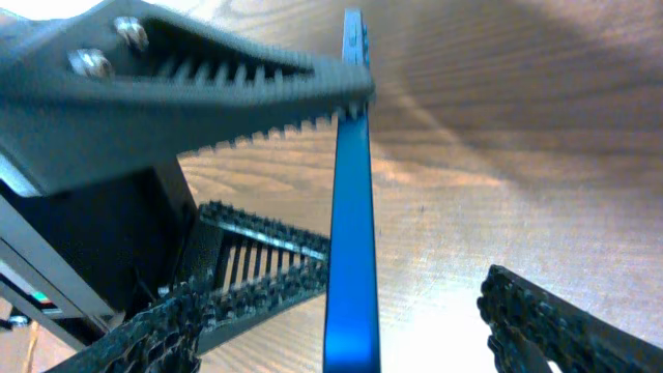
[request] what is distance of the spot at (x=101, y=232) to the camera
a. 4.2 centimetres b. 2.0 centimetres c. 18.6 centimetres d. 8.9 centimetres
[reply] d.
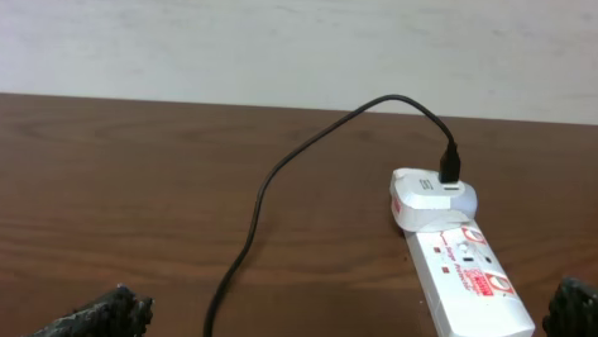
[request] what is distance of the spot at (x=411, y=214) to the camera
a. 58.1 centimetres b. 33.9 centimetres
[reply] b.
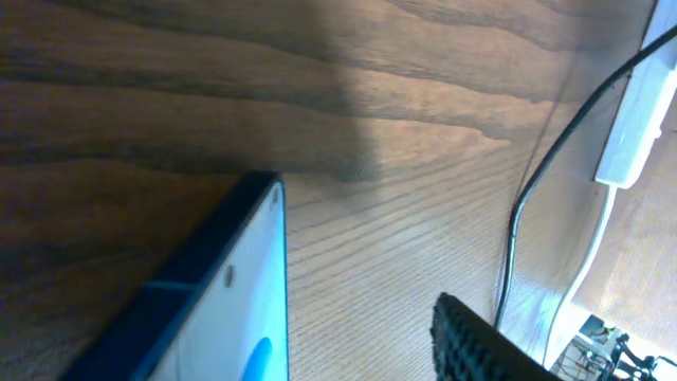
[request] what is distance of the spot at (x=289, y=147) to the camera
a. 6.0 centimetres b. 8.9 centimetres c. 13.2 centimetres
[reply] b.
